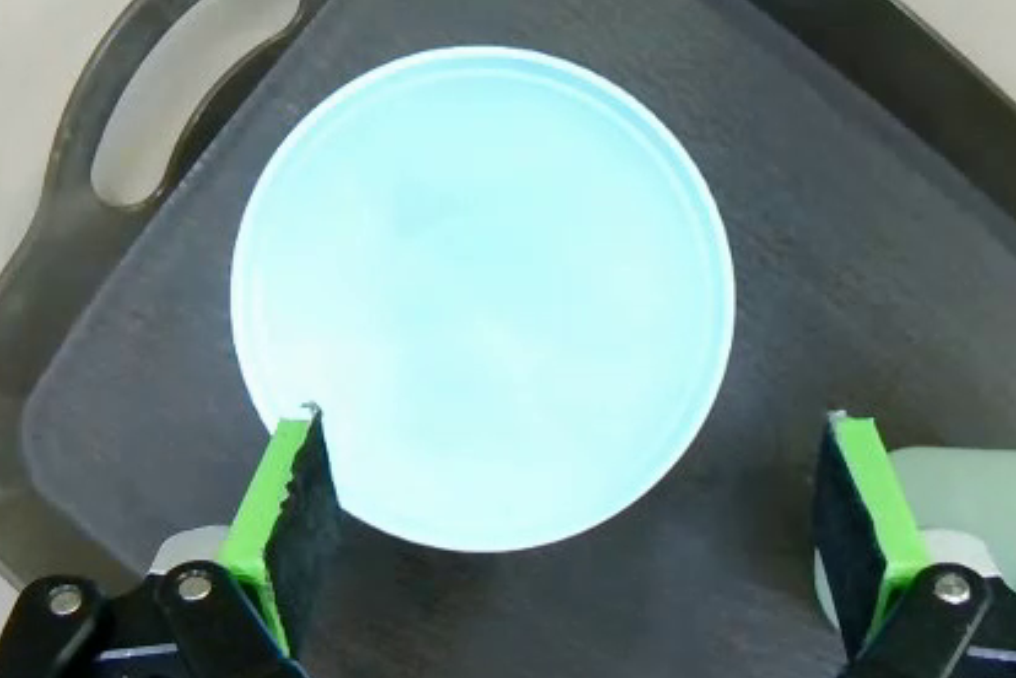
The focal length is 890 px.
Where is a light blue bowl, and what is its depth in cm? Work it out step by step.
Pixel: (484, 266)
Opposite edges: (312, 112), (656, 479)
Size in the image = √((656 - 312)² + (479 - 112)²) = 503 px
Real size ≈ 11.2 cm
Depth = focal length × real size / size in the image = 890 × 11.2 / 503 = 19.8 cm
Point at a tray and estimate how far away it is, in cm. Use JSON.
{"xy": [941, 283], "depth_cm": 26.6}
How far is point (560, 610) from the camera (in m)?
0.235
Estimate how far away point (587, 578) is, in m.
0.237
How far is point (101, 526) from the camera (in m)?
0.222
